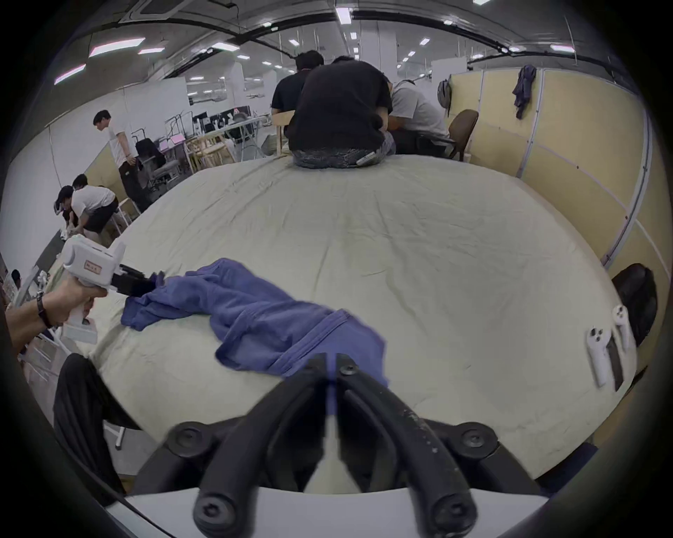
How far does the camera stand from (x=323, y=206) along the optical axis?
463 millimetres

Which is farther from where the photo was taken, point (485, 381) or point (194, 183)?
point (194, 183)

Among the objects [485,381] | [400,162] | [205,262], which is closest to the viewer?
[485,381]

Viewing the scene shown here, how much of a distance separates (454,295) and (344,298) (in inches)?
6.65

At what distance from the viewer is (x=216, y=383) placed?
196 millimetres

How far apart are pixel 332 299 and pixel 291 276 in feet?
0.267

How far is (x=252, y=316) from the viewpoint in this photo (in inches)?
7.55

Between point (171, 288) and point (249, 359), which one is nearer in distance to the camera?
point (249, 359)

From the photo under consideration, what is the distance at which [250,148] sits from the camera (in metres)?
1.632

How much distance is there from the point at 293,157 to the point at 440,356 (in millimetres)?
846

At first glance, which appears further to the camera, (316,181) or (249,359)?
(316,181)

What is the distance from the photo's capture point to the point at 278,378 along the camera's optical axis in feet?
0.652

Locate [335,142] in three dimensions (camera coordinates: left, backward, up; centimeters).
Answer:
(0.5, -62.3, 45.9)

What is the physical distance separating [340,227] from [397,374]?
29.4 cm

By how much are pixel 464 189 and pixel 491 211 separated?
0.138 meters

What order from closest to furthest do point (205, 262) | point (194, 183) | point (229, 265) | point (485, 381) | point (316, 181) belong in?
point (485, 381) → point (229, 265) → point (205, 262) → point (316, 181) → point (194, 183)

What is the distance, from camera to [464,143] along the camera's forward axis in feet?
3.340

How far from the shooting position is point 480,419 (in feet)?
0.478

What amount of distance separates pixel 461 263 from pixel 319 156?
0.622 m

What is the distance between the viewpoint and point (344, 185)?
1.796 feet

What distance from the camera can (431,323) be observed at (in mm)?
242

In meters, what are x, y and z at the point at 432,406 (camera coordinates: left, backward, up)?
(-0.105, -0.170, -0.151)

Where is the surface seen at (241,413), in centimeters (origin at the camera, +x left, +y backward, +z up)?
(11.0, -17.2, -16.6)
